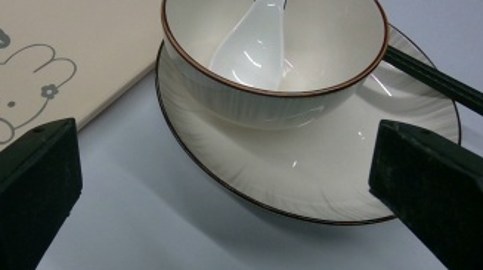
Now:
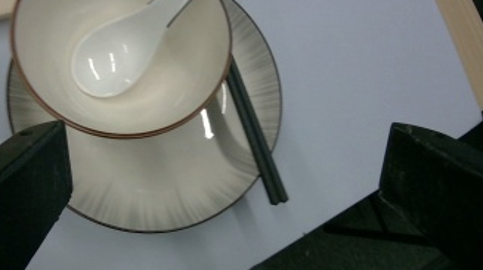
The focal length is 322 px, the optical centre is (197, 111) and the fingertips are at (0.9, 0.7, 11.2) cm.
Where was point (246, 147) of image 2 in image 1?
[408, 95]
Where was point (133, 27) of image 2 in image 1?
[252, 26]
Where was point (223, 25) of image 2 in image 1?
out of view
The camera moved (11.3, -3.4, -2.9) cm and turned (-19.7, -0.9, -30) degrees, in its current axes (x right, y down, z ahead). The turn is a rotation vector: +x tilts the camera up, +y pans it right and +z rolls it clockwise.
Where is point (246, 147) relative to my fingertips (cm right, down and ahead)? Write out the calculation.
In image 1: (408, 95)
Lens distortion: small
Corrected for the turn = (408, 95) rotated by (19.7, 0.9, 30) degrees = (427, 99)
Disparity in x = 427 − 246 = 181 px
Pixels from centre = 427 − 197 = 230 px
Depth = (focal length × move right − pixels from centre × move ahead) ÷ disparity = (322 × 11.3 − 230 × (-2.9)) ÷ 181 = (3638.6 − (-667)) ÷ 181 = 4305.6 ÷ 181 = 23.8 cm
Right of the camera = (x − centre x) × depth ÷ focal length = (246 − 197) × 23.8 ÷ 322 = 3.6 cm
Down from the camera = (y − centre y) × depth ÷ focal length = (147 − 111) × 23.8 ÷ 322 = 2.7 cm
Offset = (right, down, depth) − fingertips = (3.6, 2.7, 23.8) − (0.9, 0.7, 11.2) = (2.7, 2.0, 12.6) cm
Between the fingers? no
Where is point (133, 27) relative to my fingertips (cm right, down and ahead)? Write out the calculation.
In image 1: (252, 26)
Lens distortion: small
Corrected for the turn = (252, 26) rotated by (19.7, 0.9, 30) degrees = (337, -55)
Disparity in x = 337 − 133 = 204 px
Pixels from centre = 337 − 197 = 140 px
Depth = (focal length × move right − pixels from centre × move ahead) ÷ disparity = (322 × 11.3 − 140 × (-2.9)) ÷ 204 = (3638.6 − (-406)) ÷ 204 = 4044.6 ÷ 204 = 19.8 cm
Right of the camera = (x − centre x) × depth ÷ focal length = (133 − 197) × 19.8 ÷ 322 = -3.9 cm
Down from the camera = (y − centre y) × depth ÷ focal length = (27 − 111) × 19.8 ÷ 322 = -5.2 cm
Offset = (right, down, depth) − fingertips = (-3.9, -5.2, 19.8) − (0.9, 0.7, 11.2) = (-4.8, -5.9, 8.6) cm
Between the fingers? no
